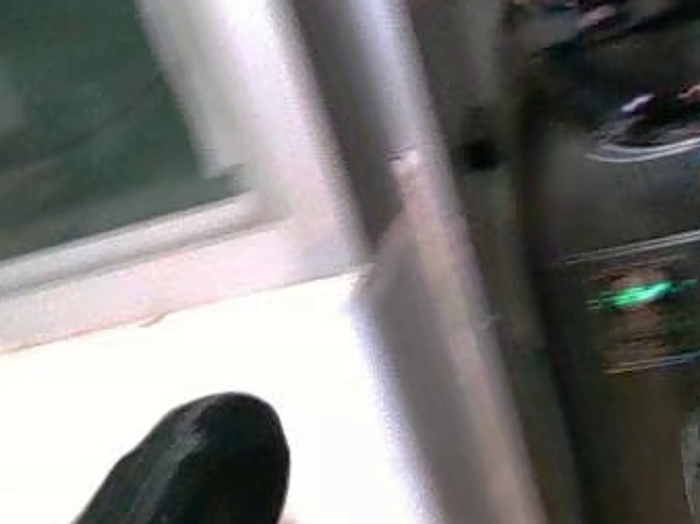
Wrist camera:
**Question:** Tell me the distance from the viewpoint to the spot at pixel (357, 67). In centimetres, please. A rough figure will do. Leave out the unit.
**Answer:** 37

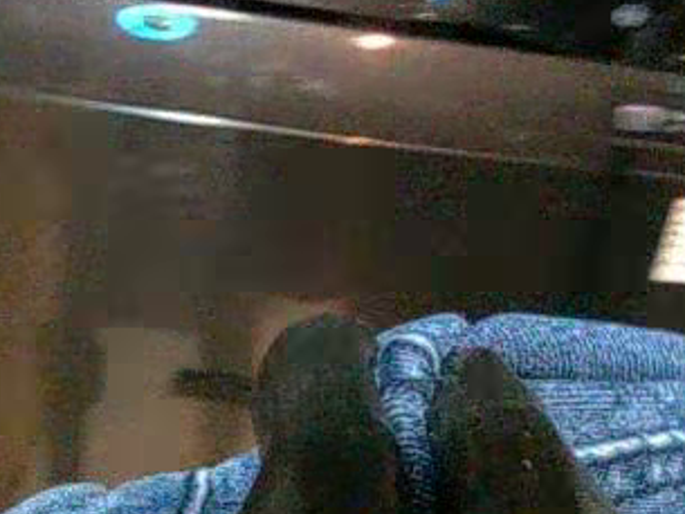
**Question:** Tell me the distance from the viewpoint to the spot at pixel (665, 223). In centimetres, please. A rough figure will do. Leave out the unit.
**Answer:** 42

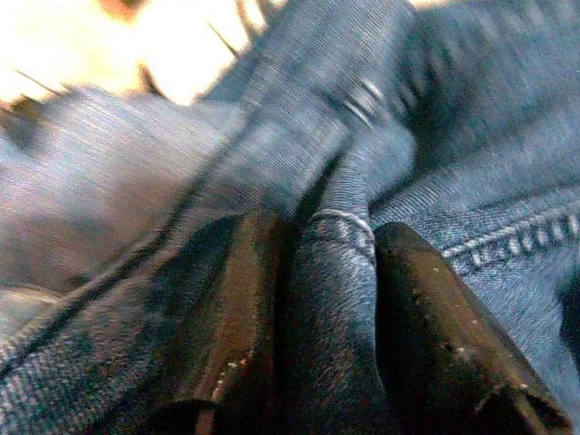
**Question:** Tell me the distance from the viewpoint to the spot at pixel (505, 244). In centimetres, please. A rough figure will do. Leave out the unit.
**Answer:** 10

